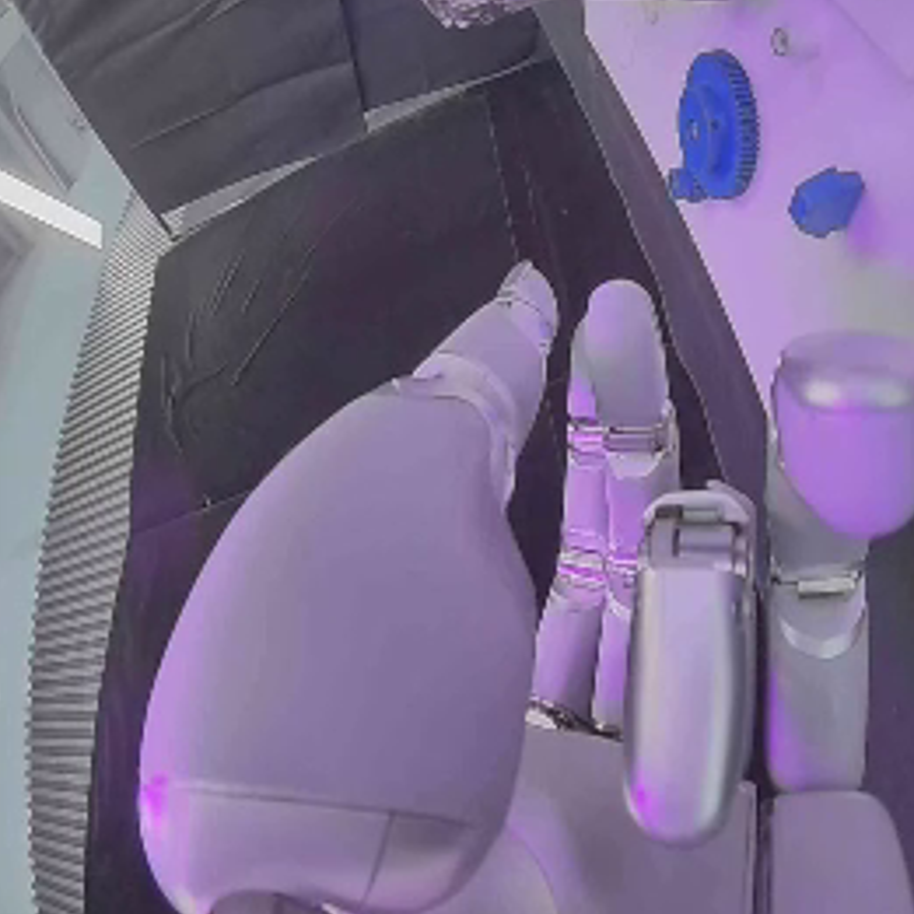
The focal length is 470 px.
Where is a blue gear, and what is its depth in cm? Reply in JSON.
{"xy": [716, 113], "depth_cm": 18.9}
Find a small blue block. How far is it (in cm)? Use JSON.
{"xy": [821, 204], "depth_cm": 13.1}
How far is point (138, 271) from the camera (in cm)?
144.0
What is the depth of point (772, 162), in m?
0.178
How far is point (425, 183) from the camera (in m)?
1.144
